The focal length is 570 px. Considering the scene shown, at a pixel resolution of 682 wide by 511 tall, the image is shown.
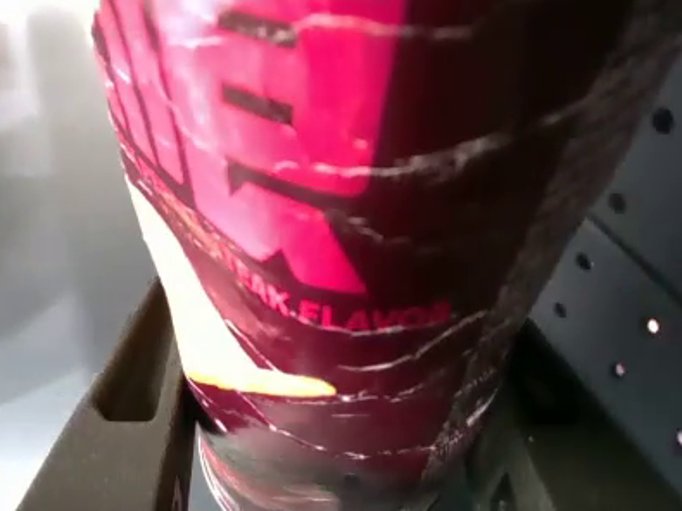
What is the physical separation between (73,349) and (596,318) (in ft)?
0.603

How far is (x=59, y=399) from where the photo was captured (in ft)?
0.640

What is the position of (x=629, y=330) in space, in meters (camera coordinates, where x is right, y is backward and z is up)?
(0.081, -0.168, -0.021)

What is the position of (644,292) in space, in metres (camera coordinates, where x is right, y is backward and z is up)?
(0.081, -0.159, -0.010)

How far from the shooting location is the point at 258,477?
3.47 inches

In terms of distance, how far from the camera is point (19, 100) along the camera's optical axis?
0.311 meters

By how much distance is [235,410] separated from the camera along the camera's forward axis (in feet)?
0.251

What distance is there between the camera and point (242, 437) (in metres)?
0.081

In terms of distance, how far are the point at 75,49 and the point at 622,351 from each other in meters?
0.344

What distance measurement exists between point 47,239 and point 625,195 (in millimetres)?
225

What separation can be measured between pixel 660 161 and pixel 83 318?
0.657ft

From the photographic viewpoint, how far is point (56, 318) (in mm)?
217

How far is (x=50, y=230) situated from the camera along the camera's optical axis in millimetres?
247

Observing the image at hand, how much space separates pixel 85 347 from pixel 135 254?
0.049m

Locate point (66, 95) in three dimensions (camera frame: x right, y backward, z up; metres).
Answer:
(-0.159, -0.313, 0.093)

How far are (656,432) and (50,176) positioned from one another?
271 millimetres

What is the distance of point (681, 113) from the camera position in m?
0.133

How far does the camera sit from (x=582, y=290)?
0.182 m
